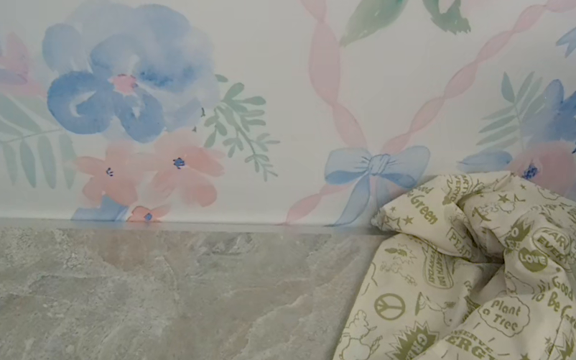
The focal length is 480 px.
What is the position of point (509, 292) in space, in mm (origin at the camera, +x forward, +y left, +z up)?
(437, -203, -94)

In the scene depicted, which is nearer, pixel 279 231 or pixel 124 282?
pixel 124 282

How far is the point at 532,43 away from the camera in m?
0.549

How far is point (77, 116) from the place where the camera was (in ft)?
1.535

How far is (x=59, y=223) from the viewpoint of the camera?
0.511 m

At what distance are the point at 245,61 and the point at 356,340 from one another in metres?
0.268

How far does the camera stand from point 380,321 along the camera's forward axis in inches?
18.70

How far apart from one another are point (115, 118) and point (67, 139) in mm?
48

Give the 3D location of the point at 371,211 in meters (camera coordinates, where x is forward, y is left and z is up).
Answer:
(0.640, -0.113, -0.036)

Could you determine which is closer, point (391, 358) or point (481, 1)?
point (391, 358)

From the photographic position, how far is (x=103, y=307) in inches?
17.39

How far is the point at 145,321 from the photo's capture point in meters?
0.440

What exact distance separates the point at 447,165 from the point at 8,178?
19.66 inches

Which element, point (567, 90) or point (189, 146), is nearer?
point (189, 146)

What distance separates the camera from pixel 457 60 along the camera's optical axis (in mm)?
538

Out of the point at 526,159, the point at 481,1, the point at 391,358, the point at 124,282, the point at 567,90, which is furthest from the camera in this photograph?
the point at 526,159

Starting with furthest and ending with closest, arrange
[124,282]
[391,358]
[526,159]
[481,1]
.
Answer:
[526,159] > [481,1] > [124,282] > [391,358]

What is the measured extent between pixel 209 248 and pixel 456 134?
13.05 inches

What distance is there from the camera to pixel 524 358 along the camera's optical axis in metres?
0.401

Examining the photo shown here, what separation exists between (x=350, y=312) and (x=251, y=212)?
166mm

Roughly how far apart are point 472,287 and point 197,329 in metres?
0.278

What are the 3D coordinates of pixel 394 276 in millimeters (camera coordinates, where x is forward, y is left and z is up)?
(517, -115, -92)

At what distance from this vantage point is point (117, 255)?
486 mm
